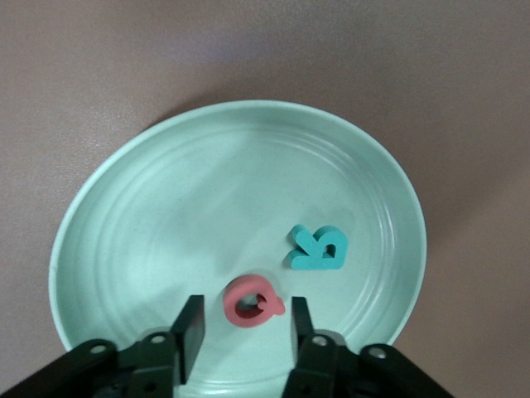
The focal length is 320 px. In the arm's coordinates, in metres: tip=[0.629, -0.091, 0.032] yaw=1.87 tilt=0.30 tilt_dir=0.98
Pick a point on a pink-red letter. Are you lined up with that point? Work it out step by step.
Pink-red letter: at (252, 302)
Going straight down, the gripper lands at: (241, 294)
Offset right in the picture ≈ 0.007 m
Offset up in the picture ≈ -0.010 m
Picture right, in the arm's axes = (cos(yaw), sin(yaw)) = (cos(1.87), sin(1.87)) = (-0.295, 0.956)
Picture up, in the arm's axes = (-sin(yaw), cos(yaw)) = (-0.956, -0.295)
Move = offset right · picture right + offset up · picture up = 0.007 · (-0.295, 0.956) + (-0.010) · (-0.956, -0.295) = (0.007, 0.010) m
Target = tip + move = (0.629, -0.091) + (0.007, 0.010) = (0.636, -0.081) m
Distance to move = √(0.007² + 0.010²) = 0.012 m
Lined up (within 0.02 m)? 0.012 < 0.02, so yes
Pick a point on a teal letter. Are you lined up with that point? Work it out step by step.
Teal letter: at (315, 248)
Going straight down, the gripper lands at: (241, 294)
Offset right in the picture ≈ 0.045 m
Offset up in the picture ≈ 0.026 m
Picture right, in the arm's axes = (cos(yaw), sin(yaw)) = (cos(1.87), sin(1.87)) = (-0.295, 0.956)
Picture up, in the arm's axes = (-sin(yaw), cos(yaw)) = (-0.956, -0.295)
Move = offset right · picture right + offset up · picture up = 0.045 · (-0.295, 0.956) + 0.026 · (-0.956, -0.295) = (-0.038, 0.035) m
Target = tip + move = (0.629, -0.091) + (-0.038, 0.035) = (0.591, -0.056) m
Distance to move = √((-0.038)² + 0.035²) = 0.052 m
Lined up (within 0.02 m)? 0.052 ≥ 0.02, so no
